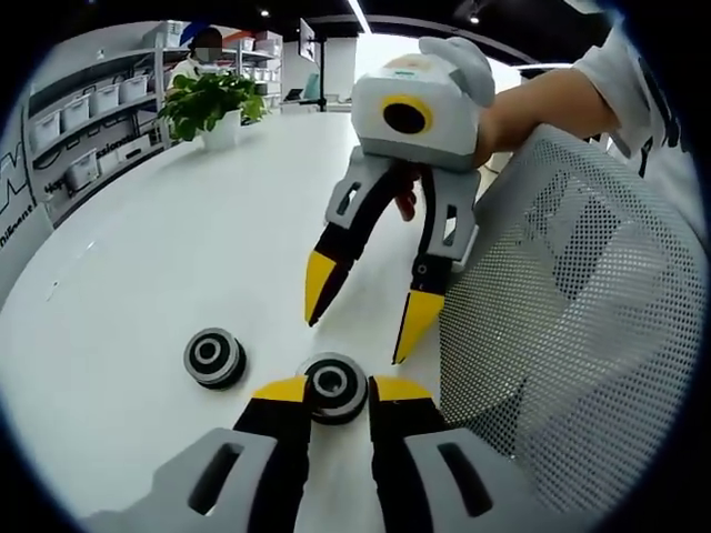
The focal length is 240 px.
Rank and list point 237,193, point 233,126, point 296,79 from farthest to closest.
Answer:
1. point 296,79
2. point 233,126
3. point 237,193

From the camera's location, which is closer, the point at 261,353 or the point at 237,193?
the point at 261,353

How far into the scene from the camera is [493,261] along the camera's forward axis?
18.3 cm

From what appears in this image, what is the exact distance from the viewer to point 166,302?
172 millimetres

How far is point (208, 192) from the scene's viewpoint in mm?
348

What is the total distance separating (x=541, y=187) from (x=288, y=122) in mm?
1209

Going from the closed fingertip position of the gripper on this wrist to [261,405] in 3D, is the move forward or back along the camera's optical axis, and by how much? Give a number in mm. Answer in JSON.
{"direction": "back", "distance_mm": 42}

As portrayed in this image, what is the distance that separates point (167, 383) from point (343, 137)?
0.788m

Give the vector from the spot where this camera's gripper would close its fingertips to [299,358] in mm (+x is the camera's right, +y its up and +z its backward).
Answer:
(-41, -2, -38)

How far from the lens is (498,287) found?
0.168 metres

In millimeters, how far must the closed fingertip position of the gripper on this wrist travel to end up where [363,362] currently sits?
39

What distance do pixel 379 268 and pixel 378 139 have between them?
12.4cm

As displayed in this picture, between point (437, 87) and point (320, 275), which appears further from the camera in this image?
point (320, 275)

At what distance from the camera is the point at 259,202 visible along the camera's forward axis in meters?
0.315

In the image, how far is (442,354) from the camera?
0.589ft

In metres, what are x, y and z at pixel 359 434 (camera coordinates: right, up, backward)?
(0.004, -0.099, -0.117)

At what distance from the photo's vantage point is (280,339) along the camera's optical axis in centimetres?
16.2

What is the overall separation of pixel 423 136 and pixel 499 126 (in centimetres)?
13.4

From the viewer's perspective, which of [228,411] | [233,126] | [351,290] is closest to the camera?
[228,411]

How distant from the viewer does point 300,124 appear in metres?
0.915

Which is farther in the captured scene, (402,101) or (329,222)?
(329,222)

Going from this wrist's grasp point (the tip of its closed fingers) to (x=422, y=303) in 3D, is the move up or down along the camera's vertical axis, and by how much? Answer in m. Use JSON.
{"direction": "up", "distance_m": 0.040}

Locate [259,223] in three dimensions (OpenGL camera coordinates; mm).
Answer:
(-116, 59, -272)

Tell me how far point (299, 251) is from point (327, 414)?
0.164 m

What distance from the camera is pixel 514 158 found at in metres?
0.167

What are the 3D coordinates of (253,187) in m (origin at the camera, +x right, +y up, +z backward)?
(-0.168, 0.143, -0.357)

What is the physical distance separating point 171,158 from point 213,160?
1.174ft
